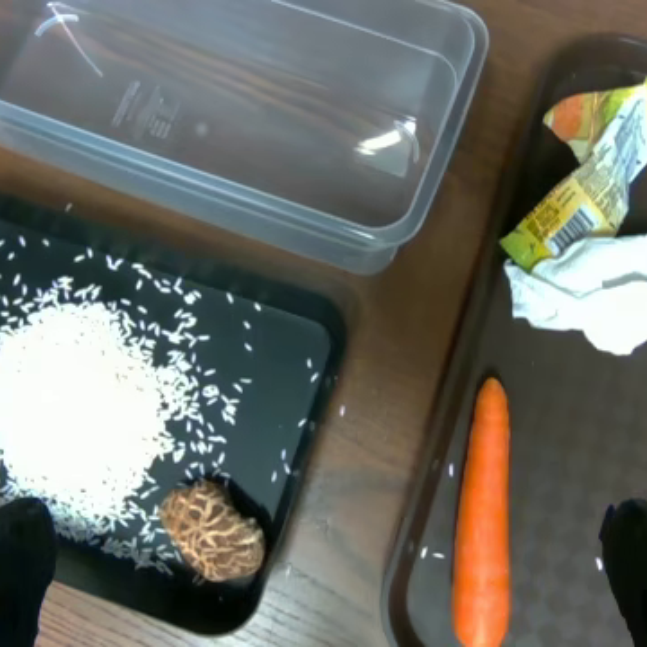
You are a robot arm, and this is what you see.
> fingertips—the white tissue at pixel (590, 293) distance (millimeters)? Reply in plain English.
The separation between the fingertips and the white tissue at pixel (590, 293) measures 276 mm.
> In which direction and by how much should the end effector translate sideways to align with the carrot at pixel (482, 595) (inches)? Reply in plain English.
The TCP must translate sideways to align with the carrot at pixel (482, 595), by 3.0 in right.
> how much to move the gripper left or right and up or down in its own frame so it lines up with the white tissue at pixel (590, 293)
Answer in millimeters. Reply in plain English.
The sideways and vertical offset from the gripper's axis to the white tissue at pixel (590, 293) is 143 mm right and 56 mm down.
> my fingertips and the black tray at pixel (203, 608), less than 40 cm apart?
yes
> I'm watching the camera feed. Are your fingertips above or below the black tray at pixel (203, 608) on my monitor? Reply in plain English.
In the image, the fingertips are above the black tray at pixel (203, 608).
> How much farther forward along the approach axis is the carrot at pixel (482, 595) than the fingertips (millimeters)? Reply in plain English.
The approach-axis offset between the TCP and the carrot at pixel (482, 595) is 136 mm.
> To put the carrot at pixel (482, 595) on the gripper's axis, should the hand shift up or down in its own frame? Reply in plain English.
In the end effector's frame, pointing straight at the carrot at pixel (482, 595) requires the gripper to move down.
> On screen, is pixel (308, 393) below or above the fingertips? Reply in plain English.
Pixel (308, 393) appears above the fingertips in the picture.
